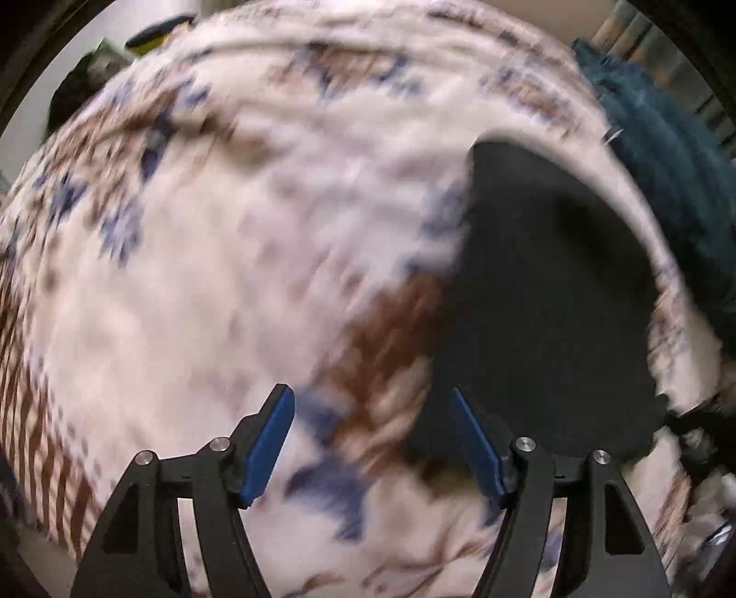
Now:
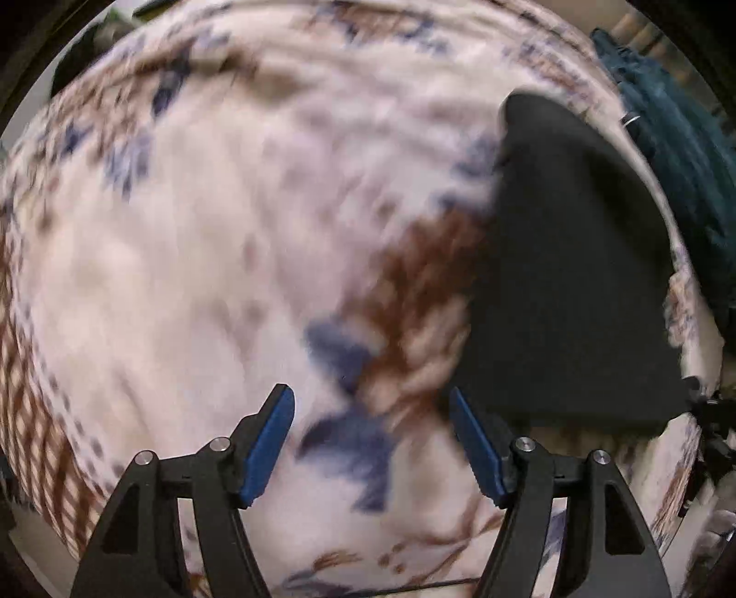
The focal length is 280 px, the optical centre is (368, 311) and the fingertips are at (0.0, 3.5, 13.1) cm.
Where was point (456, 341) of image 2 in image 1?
[419, 397]
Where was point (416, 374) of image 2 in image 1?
[383, 429]
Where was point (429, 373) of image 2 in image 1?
[395, 427]
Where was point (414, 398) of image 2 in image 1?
[381, 448]
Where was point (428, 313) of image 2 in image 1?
[392, 377]
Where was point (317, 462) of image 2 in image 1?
[301, 501]
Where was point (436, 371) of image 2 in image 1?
[401, 425]
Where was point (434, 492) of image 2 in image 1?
[406, 524]
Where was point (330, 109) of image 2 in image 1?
[302, 177]
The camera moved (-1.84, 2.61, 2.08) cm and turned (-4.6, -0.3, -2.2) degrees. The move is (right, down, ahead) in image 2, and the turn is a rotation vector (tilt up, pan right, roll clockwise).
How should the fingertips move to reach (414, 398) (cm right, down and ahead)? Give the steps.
In image 1: (381, 448)
Lens distortion: small
Without the rotation = (381, 448) rotated by (4.6, 0.3, 2.2) degrees = (377, 422)
Parallax in x = 377 - 414 = -37 px
Pixels from centre = 377 - 368 = 9 px
Depth = (focal length * move right - pixels from centre * move ahead) / parallax = (280 * (-1.84) - 9 * 2.08) / (-37) = (-515.2 - 18.72) / (-37) = -533.92 / (-37) = 14.4 cm
Right of the camera ~ 2.4 cm
Down from the camera ~ 4.7 cm
From the fingertips = (right, down, depth) - fingertips = (2.4, 4.7, 14.4) - (0.0, 3.5, 13.1) = (2.4, 1.2, 1.3) cm
Would closing now pinch that exact spot? maybe
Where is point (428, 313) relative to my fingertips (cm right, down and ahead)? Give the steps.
In image 1: (392, 377)
Lens distortion: small
Without the rotation = (392, 377) rotated by (4.6, 0.3, 2.2) degrees = (391, 355)
Parallax in y = 355 - 313 = 42 px
Pixels from centre = 355 - 311 = 44 px
Depth = (focal length * move down - pixels from centre * move ahead) / parallax = (280 * 2.61 - 44 * 2.08) / 42 = (730.8 - 91.52) / 42 = 639.28 / 42 = 15.2 cm
Right of the camera = (x - centre x) * depth / focal length = (428 - 368) * 15.2 / 280 = 3.3 cm
Down from the camera = (y - centre y) * depth / focal length = (313 - 311) * 15.2 / 280 = 0.1 cm
From the fingertips = (right, down, depth) - fingertips = (3.3, 0.1, 15.2) - (0.0, 3.5, 13.1) = (3.3, -3.4, 2.1) cm
Would closing now pinch that exact spot? no
